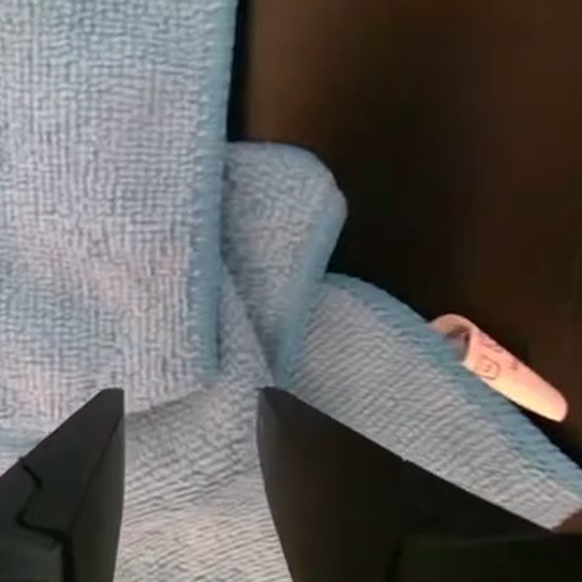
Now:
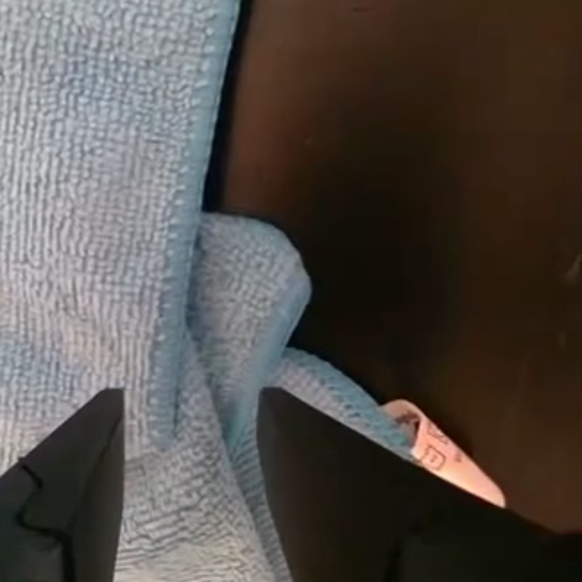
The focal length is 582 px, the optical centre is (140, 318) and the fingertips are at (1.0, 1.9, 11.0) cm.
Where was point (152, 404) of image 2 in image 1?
[194, 340]
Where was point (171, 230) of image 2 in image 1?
[196, 162]
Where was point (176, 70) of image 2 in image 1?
out of view
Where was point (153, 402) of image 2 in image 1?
[194, 338]
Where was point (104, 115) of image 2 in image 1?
[118, 51]
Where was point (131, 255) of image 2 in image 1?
[158, 192]
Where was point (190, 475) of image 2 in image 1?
[239, 408]
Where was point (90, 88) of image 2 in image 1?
[100, 25]
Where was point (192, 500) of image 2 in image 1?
[244, 432]
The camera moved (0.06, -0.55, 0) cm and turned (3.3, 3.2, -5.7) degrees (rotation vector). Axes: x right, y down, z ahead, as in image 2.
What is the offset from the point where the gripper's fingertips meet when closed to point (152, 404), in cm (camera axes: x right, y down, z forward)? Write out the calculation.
Match in image 1: (194, 340)
Lens distortion: small
Corrected for the turn = (194, 340) rotated by (-3.3, -3.2, 5.7) degrees = (157, 377)
Parallax in y = 377 − 404 = -27 px
Pixels from centre = 377 − 318 = 59 px
Depth = (focal length × move down − pixels from centre × move ahead) / parallax = (582 × (-0.55) − 59 × 0) / (-27) = (-320.1 − 0) / (-27) = -320.1 / (-27) = 11.9 cm
Right of the camera = (x − centre x) × depth / focal length = (152 − 140) × 11.9 / 582 = 0.2 cm
Down from the camera = (y − centre y) × depth / focal length = (404 − 318) × 11.9 / 582 = 1.8 cm
Offset = (right, down, depth) − fingertips = (0.2, 1.8, 11.9) − (1.0, 1.9, 11.0) = (-0.8, -0.1, 0.9) cm
Between the fingers? maybe
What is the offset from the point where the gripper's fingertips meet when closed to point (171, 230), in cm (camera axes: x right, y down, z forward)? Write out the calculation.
Match in image 1: (196, 162)
Lens distortion: small
Corrected for the turn = (196, 162) rotated by (-3.3, -3.2, 5.7) degrees = (176, 203)
Parallax in y = 203 − 230 = -27 px
Pixels from centre = 203 − 318 = -115 px
Depth = (focal length × move down − pixels from centre × move ahead) / parallax = (582 × (-0.55) − (-115) × 0) / (-27) = (-320.1 − 0) / (-27) = -320.1 / (-27) = 11.9 cm
Right of the camera = (x − centre x) × depth / focal length = (171 − 140) × 11.9 / 582 = 0.6 cm
Down from the camera = (y − centre y) × depth / focal length = (230 − 318) × 11.9 / 582 = -1.8 cm
Offset = (right, down, depth) − fingertips = (0.6, -1.8, 11.9) − (1.0, 1.9, 11.0) = (-0.4, -3.7, 0.9) cm
Between the fingers? no
